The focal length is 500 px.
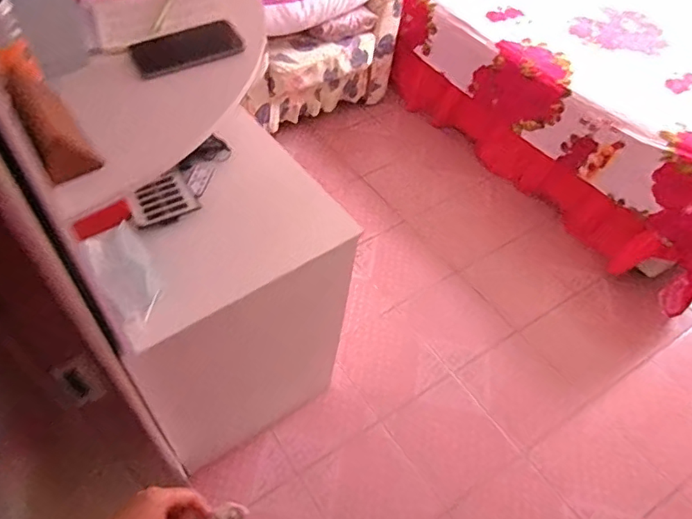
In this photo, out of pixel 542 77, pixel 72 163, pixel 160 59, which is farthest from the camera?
pixel 542 77

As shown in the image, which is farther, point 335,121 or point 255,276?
point 335,121

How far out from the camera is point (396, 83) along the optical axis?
8.603ft

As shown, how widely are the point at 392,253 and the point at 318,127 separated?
2.794ft

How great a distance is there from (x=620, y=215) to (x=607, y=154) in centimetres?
23.1

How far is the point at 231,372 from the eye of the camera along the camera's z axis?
48.88 inches

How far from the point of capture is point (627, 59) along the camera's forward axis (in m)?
2.193

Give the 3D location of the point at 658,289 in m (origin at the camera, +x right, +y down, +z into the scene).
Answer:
(1.118, 0.110, 1.976)

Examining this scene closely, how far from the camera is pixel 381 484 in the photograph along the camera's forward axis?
1.495 meters

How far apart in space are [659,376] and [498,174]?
1.080m

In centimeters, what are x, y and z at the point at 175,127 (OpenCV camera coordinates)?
(-22.6, -17.4, 63.9)

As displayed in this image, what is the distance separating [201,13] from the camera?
2.587ft

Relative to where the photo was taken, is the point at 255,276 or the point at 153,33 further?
the point at 255,276

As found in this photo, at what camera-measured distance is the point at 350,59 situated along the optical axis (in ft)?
7.456

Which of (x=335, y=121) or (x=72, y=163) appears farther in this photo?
(x=335, y=121)

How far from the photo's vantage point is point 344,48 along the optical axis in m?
2.198

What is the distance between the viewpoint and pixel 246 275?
0.924m

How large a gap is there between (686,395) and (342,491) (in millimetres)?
1204

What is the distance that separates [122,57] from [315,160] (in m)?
1.641

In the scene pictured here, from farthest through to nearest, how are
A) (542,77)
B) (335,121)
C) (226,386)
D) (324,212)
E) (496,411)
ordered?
(335,121), (542,77), (496,411), (226,386), (324,212)

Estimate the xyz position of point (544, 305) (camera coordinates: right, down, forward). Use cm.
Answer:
(71.7, 17.1, 195.5)

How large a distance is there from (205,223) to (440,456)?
1067 mm

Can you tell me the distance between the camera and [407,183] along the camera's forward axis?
240.4 cm
